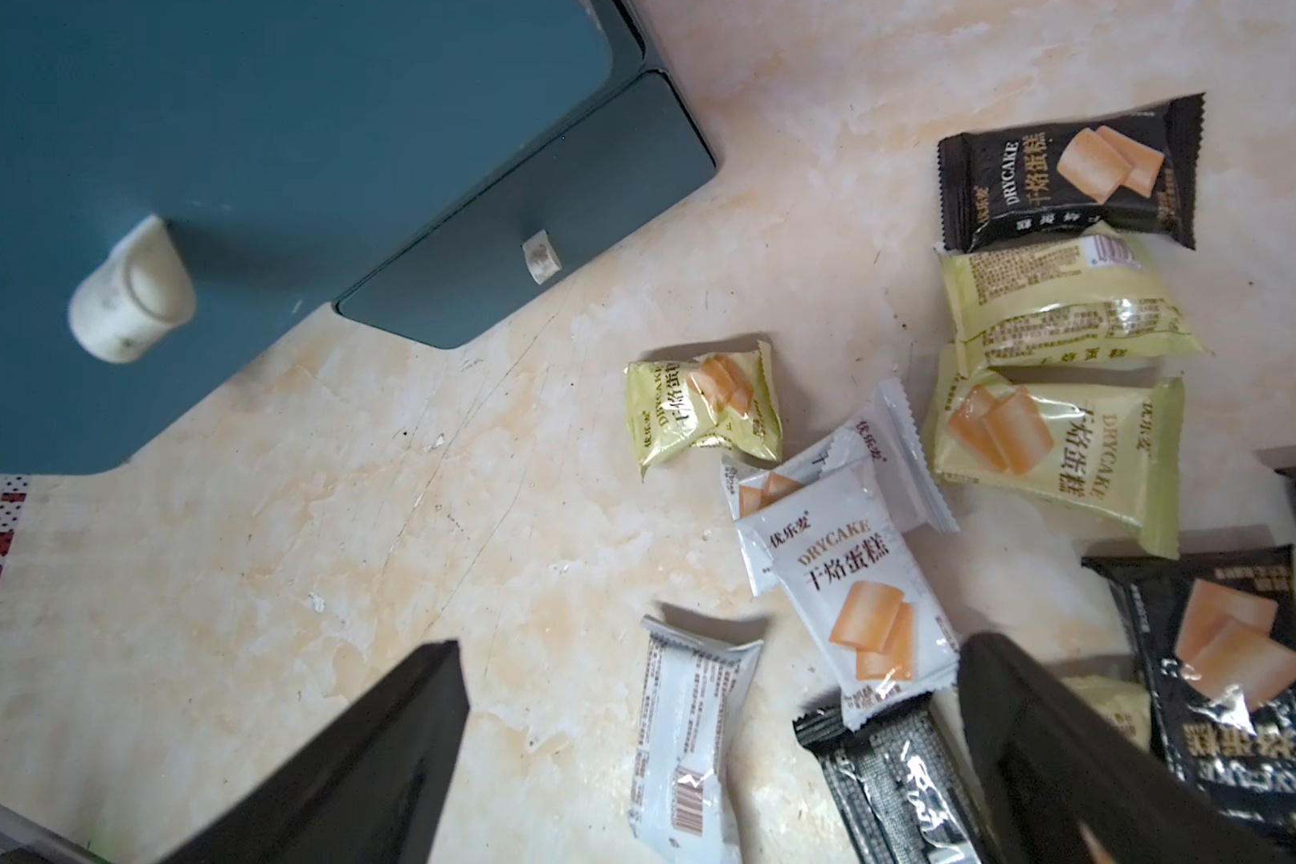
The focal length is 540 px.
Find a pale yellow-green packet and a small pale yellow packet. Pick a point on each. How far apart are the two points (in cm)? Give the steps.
Pale yellow-green packet: pixel (1050, 304), depth: about 18.6 cm
Small pale yellow packet: pixel (702, 400), depth: about 23.0 cm
Offset across the image: about 12.4 cm
Depth offset = 23.0 - 18.6 = 4.4 cm
Total distance = sqrt(offset across the image^2 + depth offset^2) = sqrt(12.4^2 + 4.4^2) = 13.2 cm
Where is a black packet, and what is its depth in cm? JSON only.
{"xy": [1007, 196], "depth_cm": 21.1}
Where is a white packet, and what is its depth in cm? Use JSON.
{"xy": [697, 672], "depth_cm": 21.8}
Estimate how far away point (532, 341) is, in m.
0.309
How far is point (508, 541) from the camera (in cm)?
28.2
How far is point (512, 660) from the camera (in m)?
0.265
